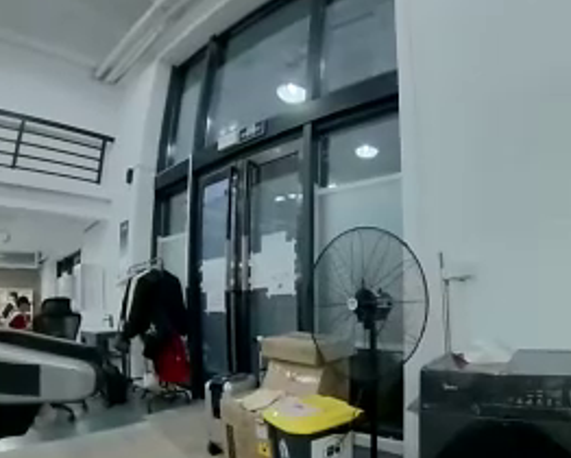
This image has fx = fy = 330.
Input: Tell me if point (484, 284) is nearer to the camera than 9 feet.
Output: Yep
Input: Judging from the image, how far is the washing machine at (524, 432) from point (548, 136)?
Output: 4.9 feet
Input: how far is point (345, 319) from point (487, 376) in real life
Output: 5.2 feet
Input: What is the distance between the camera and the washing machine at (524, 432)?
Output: 2.1 feet
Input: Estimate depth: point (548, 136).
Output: 4.6 feet
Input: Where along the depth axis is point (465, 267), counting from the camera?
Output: 5.2 feet
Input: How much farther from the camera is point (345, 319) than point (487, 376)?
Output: 5.1 feet
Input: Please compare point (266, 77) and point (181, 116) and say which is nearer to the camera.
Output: Point (266, 77)
